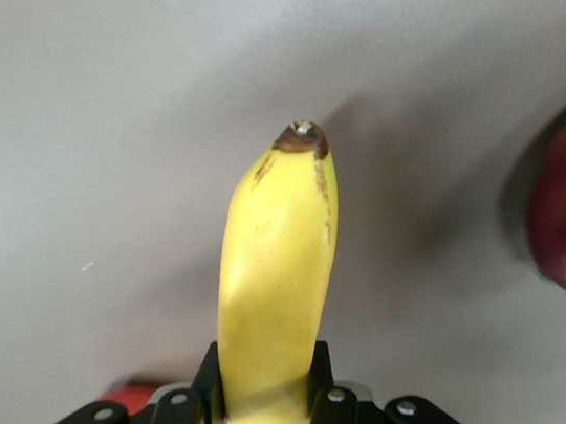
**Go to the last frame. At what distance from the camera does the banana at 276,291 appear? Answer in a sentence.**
The camera is 12.2 cm from the banana at 276,291.

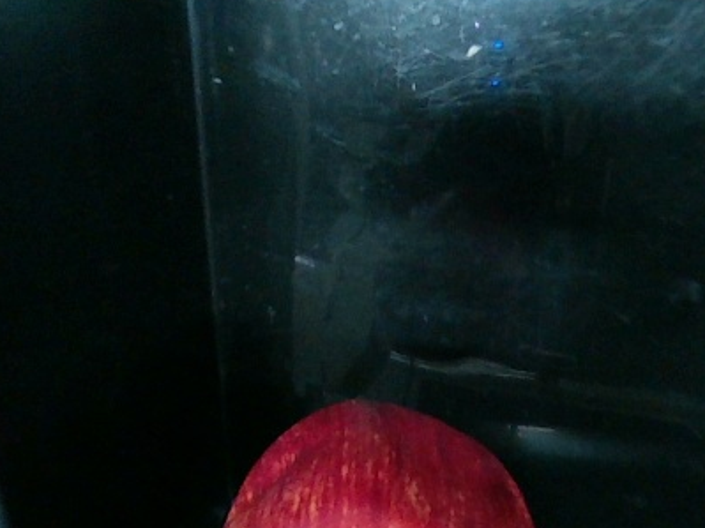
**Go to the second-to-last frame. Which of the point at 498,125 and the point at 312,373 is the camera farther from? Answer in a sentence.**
The point at 498,125 is further.

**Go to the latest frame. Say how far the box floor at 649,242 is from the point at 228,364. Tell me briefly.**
approx 14.3 cm

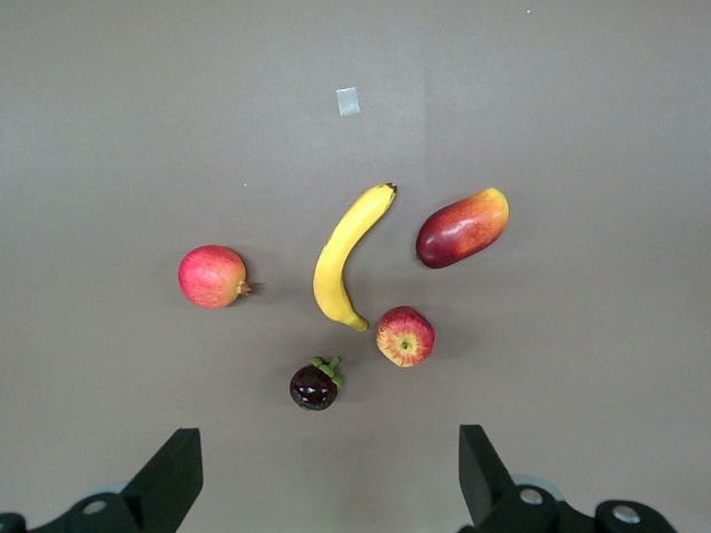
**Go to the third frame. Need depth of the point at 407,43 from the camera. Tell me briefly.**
Roughly 51.0 cm.

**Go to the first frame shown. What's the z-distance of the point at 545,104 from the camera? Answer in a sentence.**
That's 16.9 cm.

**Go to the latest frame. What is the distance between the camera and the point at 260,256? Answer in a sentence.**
It's 56.8 cm away.

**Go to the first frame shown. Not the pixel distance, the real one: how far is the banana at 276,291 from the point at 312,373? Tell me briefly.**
Estimated: 3.4 cm.

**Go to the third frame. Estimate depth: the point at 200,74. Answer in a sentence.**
The point at 200,74 sits about 52.8 cm away.

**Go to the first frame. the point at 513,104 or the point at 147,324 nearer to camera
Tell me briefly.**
Going with the point at 513,104.

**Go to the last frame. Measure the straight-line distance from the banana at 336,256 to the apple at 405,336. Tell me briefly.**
12.4 cm or so.

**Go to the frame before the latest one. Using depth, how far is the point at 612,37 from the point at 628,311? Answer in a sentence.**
I get 8.0 cm.

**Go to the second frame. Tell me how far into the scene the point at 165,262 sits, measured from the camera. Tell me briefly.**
20.2 cm, roughly.

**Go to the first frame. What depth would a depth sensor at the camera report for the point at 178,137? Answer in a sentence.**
It's about 19.5 cm away.

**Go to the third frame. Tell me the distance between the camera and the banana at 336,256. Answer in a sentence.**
It's roughly 52.4 cm from the lens.

